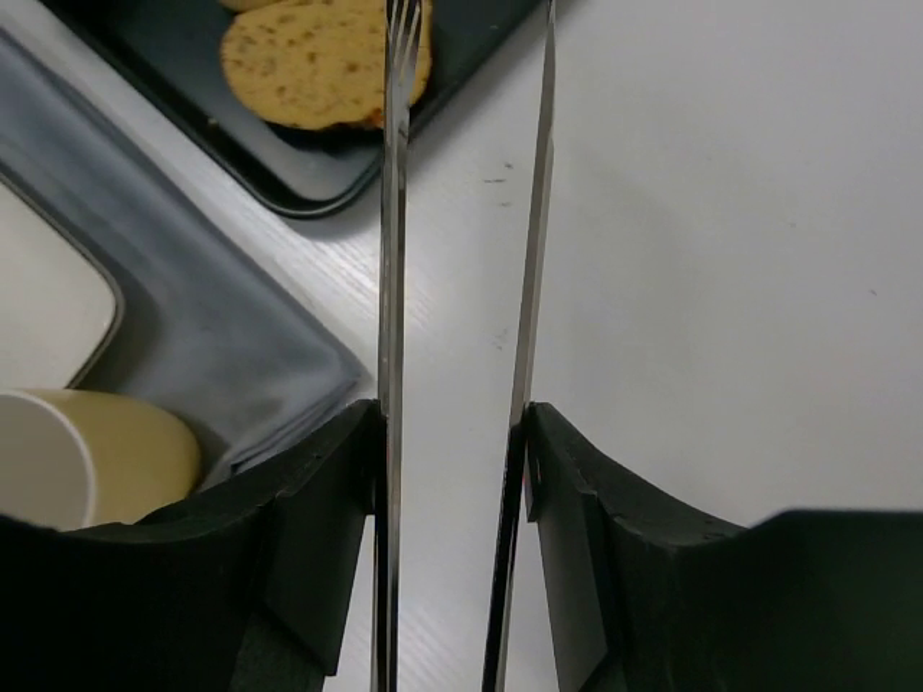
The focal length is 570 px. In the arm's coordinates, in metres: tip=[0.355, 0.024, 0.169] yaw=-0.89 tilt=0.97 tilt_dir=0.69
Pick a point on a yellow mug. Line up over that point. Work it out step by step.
Yellow mug: at (88, 457)
Where the gripper would land: (470, 405)
Gap right in the picture ≈ -0.139 m
Gap up in the picture ≈ -0.020 m
Picture right, in the arm's axes = (cos(yaw), sin(yaw)) = (cos(-0.89), sin(-0.89)) = (0.629, -0.777)
Picture up, in the arm's axes = (-sin(yaw), cos(yaw)) = (0.777, 0.629)
Move = gap right × picture right + gap up × picture up = -0.139 × (0.629, -0.777) + (-0.020) × (0.777, 0.629) = (-0.103, 0.095) m
New position = tip + move = (0.355, 0.024) + (-0.103, 0.095) = (0.252, 0.119) m
Distance to move = √((-0.103)² + 0.095²) = 0.140 m
Lined up before moving (within 0.02 m)? 0.140 ≥ 0.02, so no
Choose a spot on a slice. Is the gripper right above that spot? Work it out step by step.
Slice: at (303, 61)
Where the gripper would land: (470, 405)
Gap right in the picture ≈ -0.089 m
Gap up in the picture ≈ 0.180 m
Picture right, in the arm's axes = (cos(yaw), sin(yaw)) = (cos(-0.89), sin(-0.89)) = (0.629, -0.777)
Picture up, in the arm's axes = (-sin(yaw), cos(yaw)) = (0.777, 0.629)
Move = gap right × picture right + gap up × picture up = -0.089 × (0.629, -0.777) + 0.180 × (0.777, 0.629) = (0.084, 0.182) m
New position = tip + move = (0.355, 0.024) + (0.084, 0.182) = (0.439, 0.206) m
Distance to move = √(0.084² + 0.182²) = 0.200 m
Lined up (within 0.02 m)? 0.200 ≥ 0.02, so no
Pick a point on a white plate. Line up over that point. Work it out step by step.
White plate: at (59, 302)
Where the gripper would land: (470, 405)
Gap right in the picture ≈ -0.212 m
Gap up in the picture ≈ 0.052 m
Picture right, in the arm's axes = (cos(yaw), sin(yaw)) = (cos(-0.89), sin(-0.89)) = (0.629, -0.777)
Picture up, in the arm's axes = (-sin(yaw), cos(yaw)) = (0.777, 0.629)
Move = gap right × picture right + gap up × picture up = -0.212 × (0.629, -0.777) + 0.052 × (0.777, 0.629) = (-0.093, 0.197) m
New position = tip + move = (0.355, 0.024) + (-0.093, 0.197) = (0.262, 0.221) m
Distance to move = √((-0.093)² + 0.197²) = 0.218 m
Lined up before moving (within 0.02 m)? 0.218 ≥ 0.02, so no
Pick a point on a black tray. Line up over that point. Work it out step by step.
Black tray: at (159, 42)
Where the gripper would land: (470, 405)
Gap right in the picture ≈ -0.182 m
Gap up in the picture ≈ 0.208 m
Picture right, in the arm's axes = (cos(yaw), sin(yaw)) = (cos(-0.89), sin(-0.89)) = (0.629, -0.777)
Picture up, in the arm's axes = (-sin(yaw), cos(yaw)) = (0.777, 0.629)
Move = gap right × picture right + gap up × picture up = -0.182 × (0.629, -0.777) + 0.208 × (0.777, 0.629) = (0.047, 0.272) m
New position = tip + move = (0.355, 0.024) + (0.047, 0.272) = (0.402, 0.296) m
Distance to move = √(0.047² + 0.272²) = 0.276 m
Lined up before moving (within 0.02 m)? 0.276 ≥ 0.02, so no
